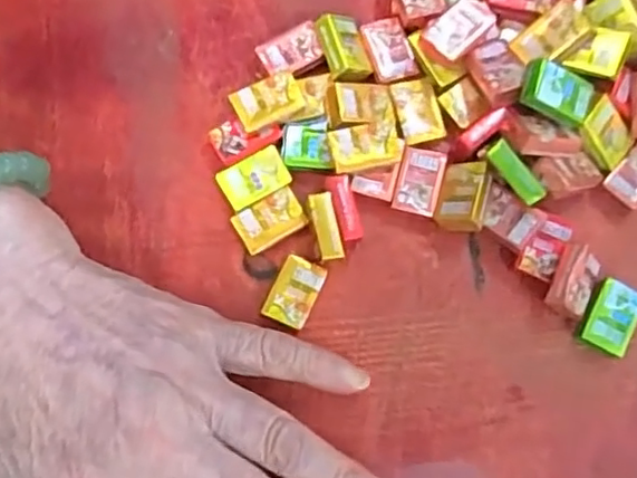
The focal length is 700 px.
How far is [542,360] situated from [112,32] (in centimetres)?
21.2

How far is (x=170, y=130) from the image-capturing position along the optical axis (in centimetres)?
27.2

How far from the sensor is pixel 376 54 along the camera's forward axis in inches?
10.95

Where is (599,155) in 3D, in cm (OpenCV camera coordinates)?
(10.7, -3.2, 27.2)

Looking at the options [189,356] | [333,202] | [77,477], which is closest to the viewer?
[77,477]

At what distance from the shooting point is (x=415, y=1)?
0.904 ft

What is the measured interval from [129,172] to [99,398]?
3.74 inches

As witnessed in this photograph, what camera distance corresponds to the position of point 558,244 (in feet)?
0.87

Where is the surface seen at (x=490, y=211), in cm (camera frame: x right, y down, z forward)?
(6.4, -1.0, 26.4)

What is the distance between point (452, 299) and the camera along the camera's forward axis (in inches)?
10.52

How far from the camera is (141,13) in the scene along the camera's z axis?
0.924 ft

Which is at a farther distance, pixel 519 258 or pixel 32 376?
pixel 519 258

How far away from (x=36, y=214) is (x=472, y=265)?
0.16 meters

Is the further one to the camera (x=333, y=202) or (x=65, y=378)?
(x=333, y=202)

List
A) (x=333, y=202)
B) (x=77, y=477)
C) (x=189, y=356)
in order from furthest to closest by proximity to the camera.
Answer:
1. (x=333, y=202)
2. (x=189, y=356)
3. (x=77, y=477)

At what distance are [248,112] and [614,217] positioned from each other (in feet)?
0.48

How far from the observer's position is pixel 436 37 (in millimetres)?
264

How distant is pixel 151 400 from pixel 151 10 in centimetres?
16.1

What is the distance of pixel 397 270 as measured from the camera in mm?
266

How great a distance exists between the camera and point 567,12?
0.26m

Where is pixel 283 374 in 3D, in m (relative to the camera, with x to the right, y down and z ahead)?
(-0.012, 0.047, 0.239)

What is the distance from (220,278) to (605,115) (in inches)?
6.19

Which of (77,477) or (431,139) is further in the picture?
(431,139)
